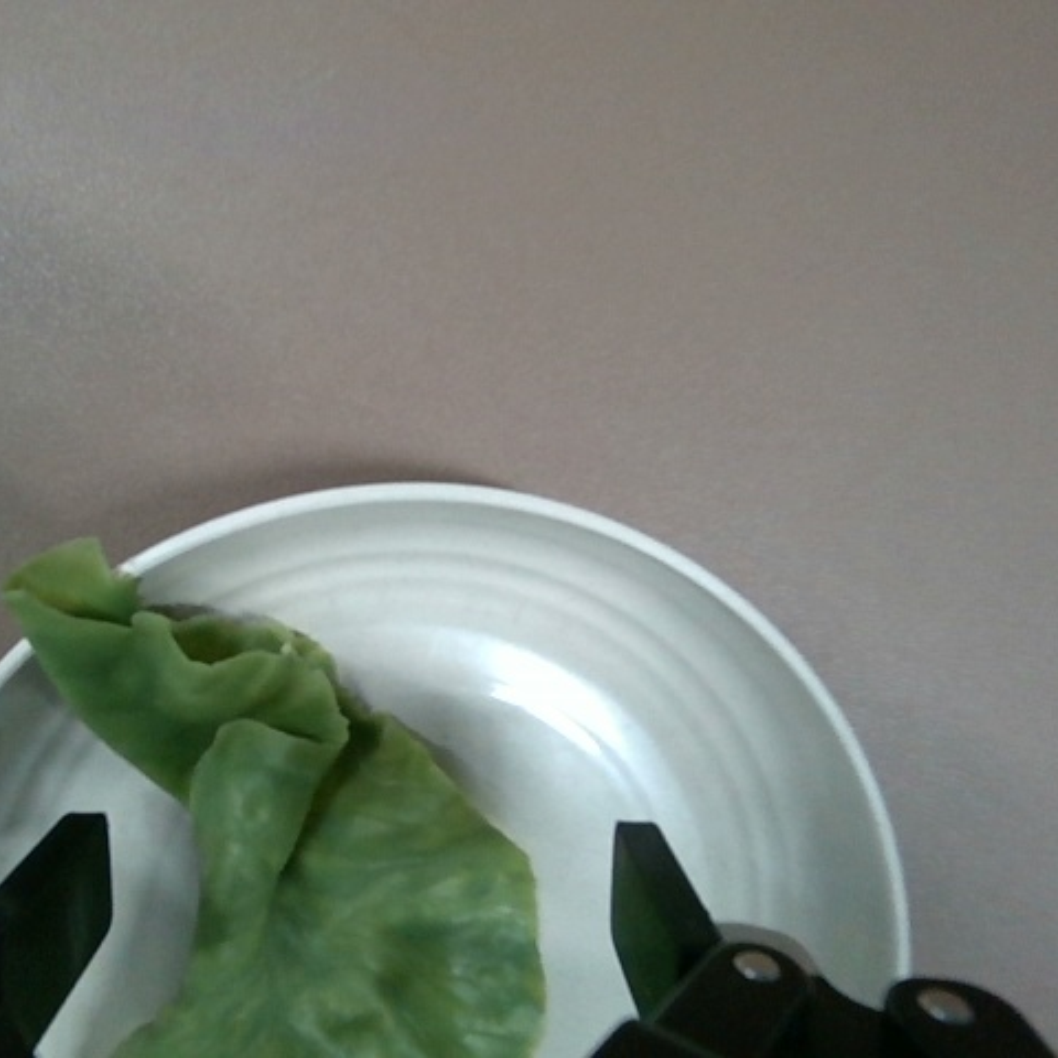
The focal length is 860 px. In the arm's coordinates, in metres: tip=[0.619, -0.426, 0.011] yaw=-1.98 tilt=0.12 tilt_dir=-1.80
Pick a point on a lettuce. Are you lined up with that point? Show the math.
Lettuce: pixel (369, 913)
Going straight down, the gripper lands at: (363, 861)
Gap right in the image ≈ 0.001 m
Gap up in the image ≈ -0.013 m
Image right, in the arm's axes = (cos(yaw), sin(yaw)) = (cos(-1.98), sin(-1.98)) = (-0.398, -0.917)
Image up, in the arm's axes = (-sin(yaw), cos(yaw)) = (0.917, -0.398)
Move = gap right × image right + gap up × image up = 0.001 × (-0.398, -0.917) + (-0.013) × (0.917, -0.398) = (-0.012, 0.004) m
Goal = tip + move = (0.619, -0.426) + (-0.012, 0.004) = (0.607, -0.422) m
Distance to move = √((-0.012)² + 0.004²) = 0.013 m
Lined up (within 0.02 m)? 0.013 < 0.02, so yes
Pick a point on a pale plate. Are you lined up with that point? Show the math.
Pale plate: pixel (589, 682)
Going straight down, the gripper lands at: (363, 861)
Gap right in the image ≈ 0.047 m
Gap up in the image ≈ 0.031 m
Image right, in the arm's axes = (cos(yaw), sin(yaw)) = (cos(-1.98), sin(-1.98)) = (-0.398, -0.917)
Image up, in the arm's axes = (-sin(yaw), cos(yaw)) = (0.917, -0.398)
Move = gap right × image right + gap up × image up = 0.047 × (-0.398, -0.917) + 0.031 × (0.917, -0.398) = (0.010, -0.055) m
Goal = tip + move = (0.619, -0.426) + (0.010, -0.055) = (0.629, -0.481) m
Distance to move = √(0.010² + (-0.055)²) = 0.056 m
Lined up (within 0.02 m)? 0.056 ≥ 0.02, so no
